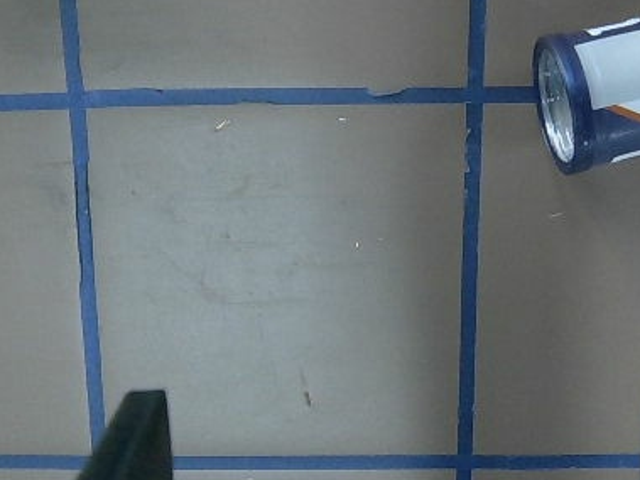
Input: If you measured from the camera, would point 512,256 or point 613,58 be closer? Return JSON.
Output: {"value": "point 613,58"}
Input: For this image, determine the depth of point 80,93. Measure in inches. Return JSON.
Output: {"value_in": 18.7}
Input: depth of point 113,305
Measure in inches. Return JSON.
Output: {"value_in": 19.9}
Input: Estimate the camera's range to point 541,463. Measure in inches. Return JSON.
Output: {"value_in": 20.4}
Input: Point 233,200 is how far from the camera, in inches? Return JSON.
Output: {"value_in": 19.2}
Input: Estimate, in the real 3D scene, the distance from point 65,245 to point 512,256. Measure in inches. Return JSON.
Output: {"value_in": 11.0}
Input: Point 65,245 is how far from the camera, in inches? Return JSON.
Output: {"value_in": 19.6}
